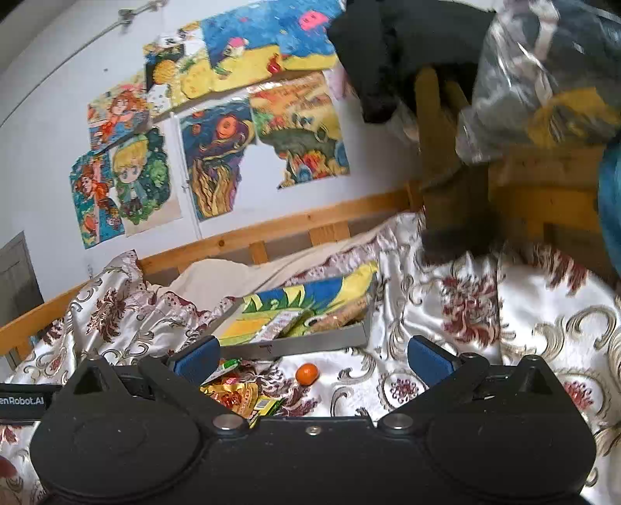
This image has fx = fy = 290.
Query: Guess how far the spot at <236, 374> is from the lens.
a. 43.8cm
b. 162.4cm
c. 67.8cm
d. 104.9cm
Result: a.
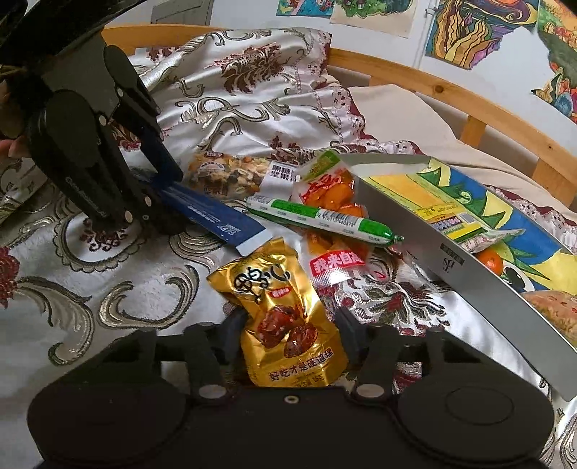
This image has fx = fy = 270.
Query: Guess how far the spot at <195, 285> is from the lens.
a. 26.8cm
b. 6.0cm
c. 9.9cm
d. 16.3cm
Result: d.
